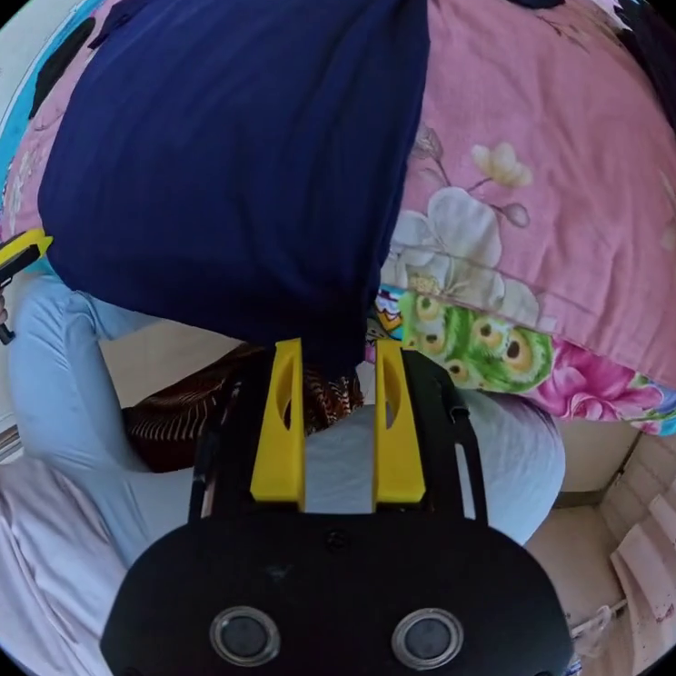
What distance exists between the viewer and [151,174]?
5.39 inches

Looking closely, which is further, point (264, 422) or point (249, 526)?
point (264, 422)

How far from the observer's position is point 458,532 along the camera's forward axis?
0.043 meters

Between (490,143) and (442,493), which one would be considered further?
(490,143)

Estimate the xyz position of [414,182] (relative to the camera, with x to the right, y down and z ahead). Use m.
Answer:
(0.045, -0.092, 0.131)

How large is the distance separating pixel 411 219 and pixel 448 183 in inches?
1.27

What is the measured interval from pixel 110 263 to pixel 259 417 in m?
0.228

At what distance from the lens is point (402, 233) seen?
0.146 meters

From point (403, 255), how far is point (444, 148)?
0.236ft

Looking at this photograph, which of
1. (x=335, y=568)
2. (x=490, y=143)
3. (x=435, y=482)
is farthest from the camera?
(x=490, y=143)

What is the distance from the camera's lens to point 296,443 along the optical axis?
0.232 feet

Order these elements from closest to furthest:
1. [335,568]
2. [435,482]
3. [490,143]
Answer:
[335,568] < [435,482] < [490,143]

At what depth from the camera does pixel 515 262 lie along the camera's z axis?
138 mm

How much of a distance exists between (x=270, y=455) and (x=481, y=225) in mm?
159

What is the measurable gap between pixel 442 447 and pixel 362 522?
0.035 metres

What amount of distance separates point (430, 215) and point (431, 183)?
0.78 inches

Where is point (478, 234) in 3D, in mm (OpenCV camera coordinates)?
(84, -62, 133)

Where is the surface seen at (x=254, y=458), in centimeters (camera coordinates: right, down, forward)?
(-2.4, 3.5, 6.6)

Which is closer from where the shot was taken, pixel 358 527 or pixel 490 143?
pixel 358 527

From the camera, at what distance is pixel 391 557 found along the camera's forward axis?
1.58 inches

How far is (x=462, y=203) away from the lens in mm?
130

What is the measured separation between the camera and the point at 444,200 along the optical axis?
0.430ft

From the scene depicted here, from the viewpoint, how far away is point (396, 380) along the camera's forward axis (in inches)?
3.63
